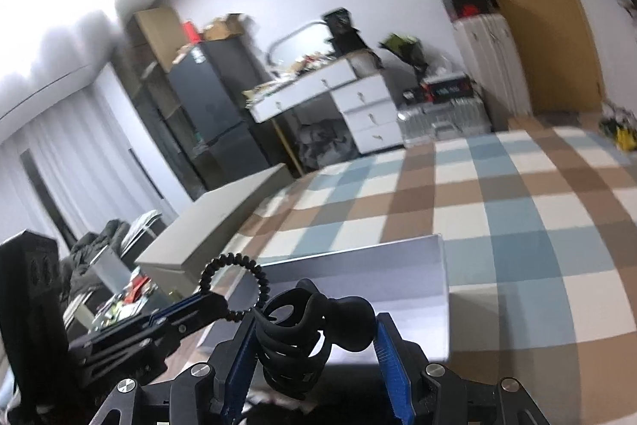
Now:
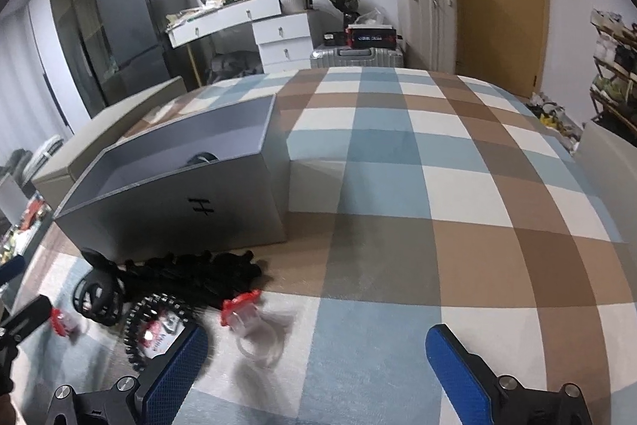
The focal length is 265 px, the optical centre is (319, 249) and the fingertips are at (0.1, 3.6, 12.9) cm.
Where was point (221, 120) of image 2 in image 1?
[378, 258]
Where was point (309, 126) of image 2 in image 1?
[446, 236]
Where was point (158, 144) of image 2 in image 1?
[304, 272]
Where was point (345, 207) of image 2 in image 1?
[506, 343]
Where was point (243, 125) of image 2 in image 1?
[406, 265]
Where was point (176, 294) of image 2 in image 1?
out of view
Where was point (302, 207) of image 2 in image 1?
[465, 347]
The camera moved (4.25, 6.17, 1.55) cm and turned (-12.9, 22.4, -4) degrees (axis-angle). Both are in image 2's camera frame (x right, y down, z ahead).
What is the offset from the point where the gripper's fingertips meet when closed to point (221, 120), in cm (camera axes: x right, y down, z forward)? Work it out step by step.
Match in image 1: (378, 258)
Lens distortion: too large to triangulate
Estimated depth ~ 17.9 cm
Right of the camera ~ -7.6 cm
Down from the camera ~ -10.1 cm
From the fingertips = (right, down, depth) - fingertips = (-7.6, -10.1, 17.9) - (0.1, 3.6, 12.9) = (-7.7, -13.7, 5.0) cm
If I closed now, would that point be between the fingertips? no
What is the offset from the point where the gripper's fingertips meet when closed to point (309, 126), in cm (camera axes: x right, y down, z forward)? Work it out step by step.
Match in image 1: (446, 236)
Lens distortion: too large to triangulate
Estimated depth ~ 26.3 cm
Right of the camera ~ -1.1 cm
Down from the camera ~ -13.2 cm
From the fingertips = (right, down, depth) - fingertips = (-1.1, -13.2, 26.3) - (0.1, 3.6, 12.9) = (-1.2, -16.8, 13.4) cm
If I closed now, would that point be between the fingertips? no
